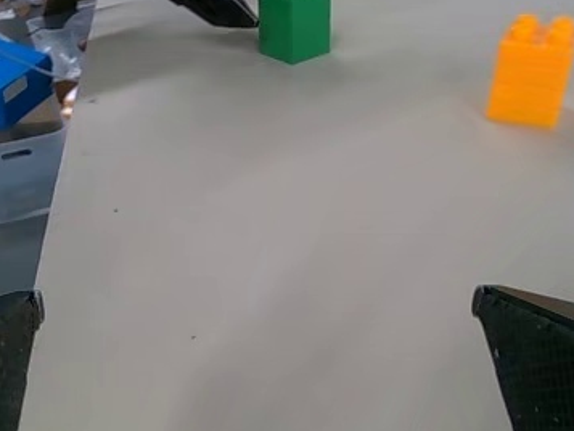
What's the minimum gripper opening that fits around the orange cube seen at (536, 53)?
It measures about 3.1 cm.
